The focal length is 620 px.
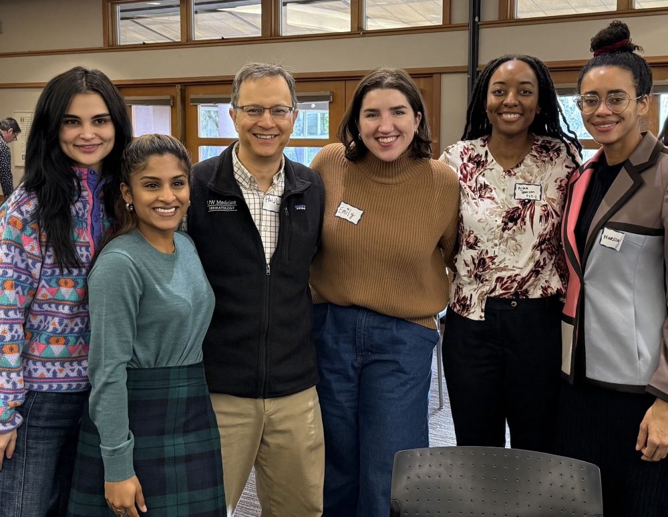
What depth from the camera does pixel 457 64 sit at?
19.0 ft

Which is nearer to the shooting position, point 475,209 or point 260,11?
point 475,209

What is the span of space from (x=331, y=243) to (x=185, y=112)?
18.3 feet

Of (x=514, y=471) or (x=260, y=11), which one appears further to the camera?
(x=260, y=11)

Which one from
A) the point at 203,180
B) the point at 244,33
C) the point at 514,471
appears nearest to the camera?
the point at 514,471

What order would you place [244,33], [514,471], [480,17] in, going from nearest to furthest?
[514,471] → [480,17] → [244,33]

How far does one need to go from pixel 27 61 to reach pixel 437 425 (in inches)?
272

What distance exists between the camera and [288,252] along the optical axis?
1795 millimetres

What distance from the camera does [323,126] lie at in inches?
259

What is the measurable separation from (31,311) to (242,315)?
543mm

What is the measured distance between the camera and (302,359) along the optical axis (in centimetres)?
186

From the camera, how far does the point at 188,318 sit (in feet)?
5.05

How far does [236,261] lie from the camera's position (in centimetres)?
175

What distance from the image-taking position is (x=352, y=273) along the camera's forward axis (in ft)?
6.45

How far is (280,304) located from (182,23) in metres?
6.01

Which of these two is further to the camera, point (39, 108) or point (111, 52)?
point (111, 52)

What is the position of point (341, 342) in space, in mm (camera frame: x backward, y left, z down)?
(-1987, -25, 270)

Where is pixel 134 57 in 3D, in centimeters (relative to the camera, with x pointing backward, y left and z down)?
(-710, 230, -231)

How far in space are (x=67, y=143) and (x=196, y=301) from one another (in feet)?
1.67

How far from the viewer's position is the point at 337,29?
20.8ft

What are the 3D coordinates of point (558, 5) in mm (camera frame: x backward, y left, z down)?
(-5504, -2011, -2259)

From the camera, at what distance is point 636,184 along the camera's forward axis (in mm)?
1648

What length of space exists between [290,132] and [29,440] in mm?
1072
